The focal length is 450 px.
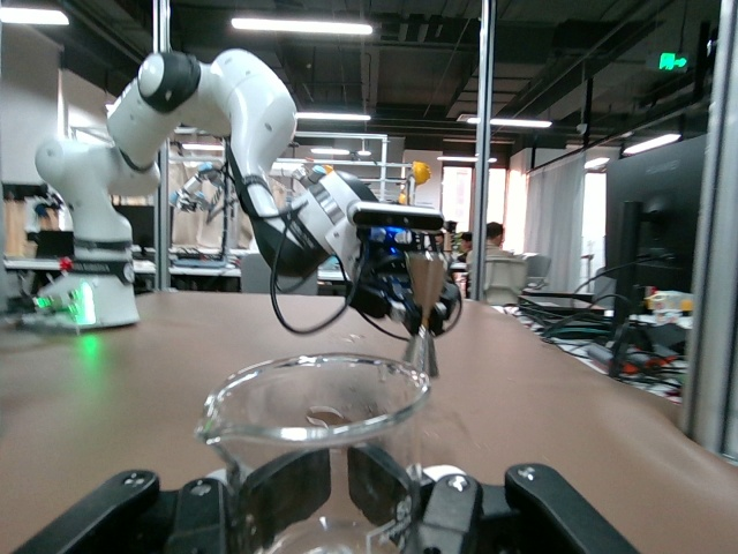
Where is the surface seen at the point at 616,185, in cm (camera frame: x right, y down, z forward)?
(64.1, -24.6, 116.1)

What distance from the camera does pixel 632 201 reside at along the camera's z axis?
3.532 ft

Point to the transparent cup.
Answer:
(317, 421)

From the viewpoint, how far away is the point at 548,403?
614 mm

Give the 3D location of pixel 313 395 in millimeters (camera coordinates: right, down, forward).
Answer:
(-19, 38, 144)

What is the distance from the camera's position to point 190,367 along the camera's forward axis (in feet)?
2.370

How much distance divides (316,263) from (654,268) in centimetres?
80.8

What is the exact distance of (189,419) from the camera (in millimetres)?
520

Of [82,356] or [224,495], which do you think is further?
[82,356]

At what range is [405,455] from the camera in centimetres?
10.4

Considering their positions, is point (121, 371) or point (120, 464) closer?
point (120, 464)

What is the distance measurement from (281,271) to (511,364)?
1.492 ft

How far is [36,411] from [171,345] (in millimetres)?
341

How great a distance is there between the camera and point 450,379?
713 millimetres

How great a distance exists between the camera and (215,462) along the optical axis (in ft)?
1.393

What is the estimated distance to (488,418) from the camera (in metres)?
0.556

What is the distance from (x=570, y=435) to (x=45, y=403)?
0.639m
